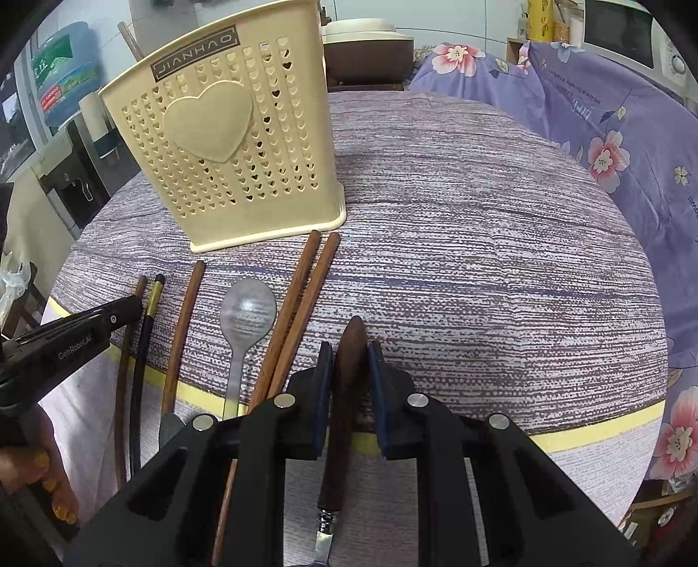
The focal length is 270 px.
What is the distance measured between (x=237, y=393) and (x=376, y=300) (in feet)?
0.299

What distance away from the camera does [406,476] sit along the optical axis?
91mm

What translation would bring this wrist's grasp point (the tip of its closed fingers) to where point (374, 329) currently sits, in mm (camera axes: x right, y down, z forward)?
(12, -11, 9)

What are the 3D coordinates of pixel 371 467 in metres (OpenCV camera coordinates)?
(0.010, 0.080, 0.096)

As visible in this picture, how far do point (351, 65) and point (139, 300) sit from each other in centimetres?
64.5

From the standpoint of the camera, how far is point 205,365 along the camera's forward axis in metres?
0.133

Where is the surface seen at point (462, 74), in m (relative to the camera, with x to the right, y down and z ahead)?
(0.267, -0.491, 0.451)

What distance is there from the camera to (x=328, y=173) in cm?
15.8

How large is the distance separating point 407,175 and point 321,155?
10.6 cm

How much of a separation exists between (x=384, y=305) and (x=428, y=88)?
0.627 meters

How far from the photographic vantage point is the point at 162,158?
126 millimetres

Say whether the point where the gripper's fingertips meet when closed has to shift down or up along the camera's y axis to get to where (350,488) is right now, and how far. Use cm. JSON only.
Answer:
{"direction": "down", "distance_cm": 5.3}

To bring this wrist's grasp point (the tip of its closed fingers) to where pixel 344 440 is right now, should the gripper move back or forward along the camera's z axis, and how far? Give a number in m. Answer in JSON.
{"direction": "back", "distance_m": 0.027}

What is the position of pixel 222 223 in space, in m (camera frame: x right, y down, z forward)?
(-0.093, -0.042, 0.178)

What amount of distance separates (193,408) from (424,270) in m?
0.157

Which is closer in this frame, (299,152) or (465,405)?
(465,405)

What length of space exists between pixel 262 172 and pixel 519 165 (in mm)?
253

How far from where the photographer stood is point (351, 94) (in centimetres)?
44.2

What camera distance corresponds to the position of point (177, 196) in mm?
153

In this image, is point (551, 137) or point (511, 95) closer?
point (511, 95)

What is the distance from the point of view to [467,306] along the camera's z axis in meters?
0.138

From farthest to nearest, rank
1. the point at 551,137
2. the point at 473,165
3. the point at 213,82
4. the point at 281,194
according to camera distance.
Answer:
the point at 551,137, the point at 473,165, the point at 281,194, the point at 213,82

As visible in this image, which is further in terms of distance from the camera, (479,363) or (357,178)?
(357,178)

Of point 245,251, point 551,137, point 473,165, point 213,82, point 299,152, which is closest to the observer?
point 213,82

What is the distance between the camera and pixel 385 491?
8.8 centimetres

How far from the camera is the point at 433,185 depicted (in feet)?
0.696

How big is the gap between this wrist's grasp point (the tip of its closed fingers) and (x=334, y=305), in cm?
3.2
